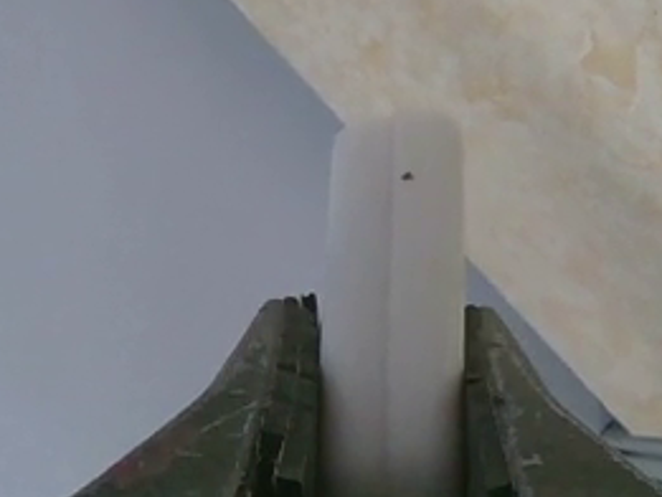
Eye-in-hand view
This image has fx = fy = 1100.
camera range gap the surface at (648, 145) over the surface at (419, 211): 36.3cm
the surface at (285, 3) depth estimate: 69.1cm
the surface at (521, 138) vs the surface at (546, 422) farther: the surface at (521, 138)
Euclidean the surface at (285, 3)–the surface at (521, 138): 19.6cm
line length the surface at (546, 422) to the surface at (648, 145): 41.4cm
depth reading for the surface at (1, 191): 78.0cm
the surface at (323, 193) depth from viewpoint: 82.5cm
